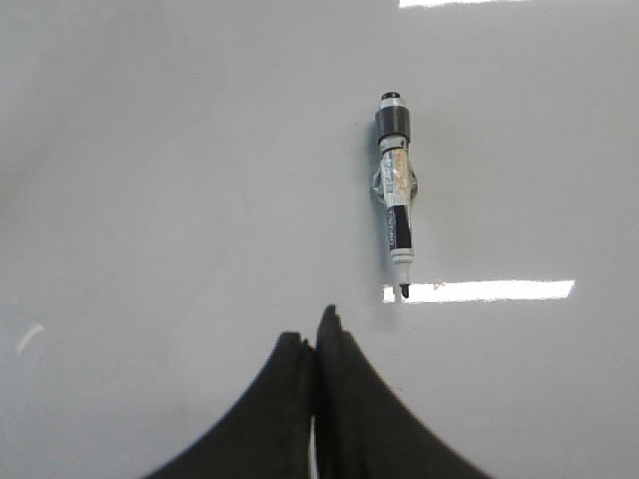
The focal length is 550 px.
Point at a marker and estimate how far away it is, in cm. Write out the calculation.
Pixel: (393, 180)
Edges: (395, 92), (395, 268)
Size in pixels = 268 - 92 = 176 px
Real size ≈ 11.6 cm
Depth = focal length × real size / size in pixels = 550 × 11.6 / 176 = 36.2 cm
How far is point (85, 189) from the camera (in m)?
0.393
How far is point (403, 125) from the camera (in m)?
0.359
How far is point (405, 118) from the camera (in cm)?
36.2
